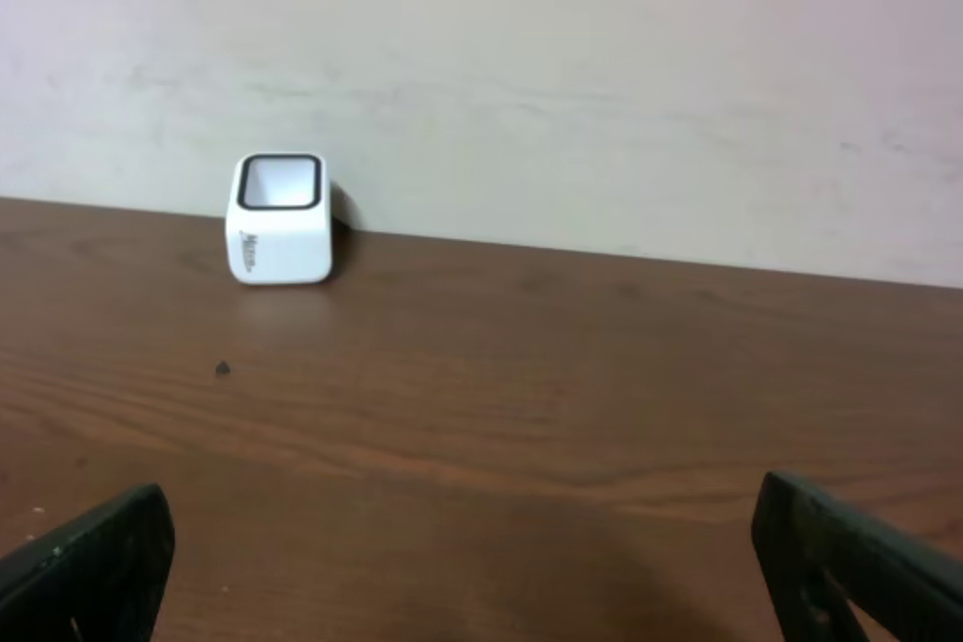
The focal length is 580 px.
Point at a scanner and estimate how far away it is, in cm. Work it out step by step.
Location: (282, 218)
Edge pixels: (225, 219), (334, 219)
Size in pixels = 334 - 225 = 109 px
True size ~ 8.8 cm
Distance from the camera = focal length * true size / size in pixels = 580 * 8.8 / 109 = 46.8 cm
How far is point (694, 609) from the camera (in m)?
0.265
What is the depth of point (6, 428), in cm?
34.4
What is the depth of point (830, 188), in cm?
51.6
